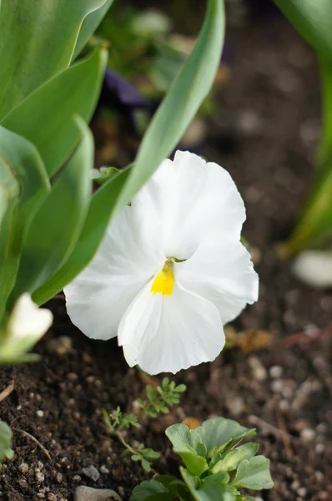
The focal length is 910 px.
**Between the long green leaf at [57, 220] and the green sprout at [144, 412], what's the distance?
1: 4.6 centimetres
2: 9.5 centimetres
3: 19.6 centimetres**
2

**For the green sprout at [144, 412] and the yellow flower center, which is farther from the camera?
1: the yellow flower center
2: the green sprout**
2

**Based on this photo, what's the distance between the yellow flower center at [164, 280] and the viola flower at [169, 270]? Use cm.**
0.4 centimetres

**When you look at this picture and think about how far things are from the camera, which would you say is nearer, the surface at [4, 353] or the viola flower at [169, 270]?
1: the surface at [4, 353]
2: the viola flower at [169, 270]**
1

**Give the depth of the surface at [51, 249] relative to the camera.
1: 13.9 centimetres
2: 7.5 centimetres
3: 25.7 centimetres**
3

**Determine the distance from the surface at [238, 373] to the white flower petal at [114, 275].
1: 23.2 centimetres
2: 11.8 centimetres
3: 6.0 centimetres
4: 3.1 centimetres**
2

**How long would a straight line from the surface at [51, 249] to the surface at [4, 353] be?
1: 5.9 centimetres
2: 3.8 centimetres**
2

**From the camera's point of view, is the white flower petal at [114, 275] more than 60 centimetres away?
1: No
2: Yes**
1

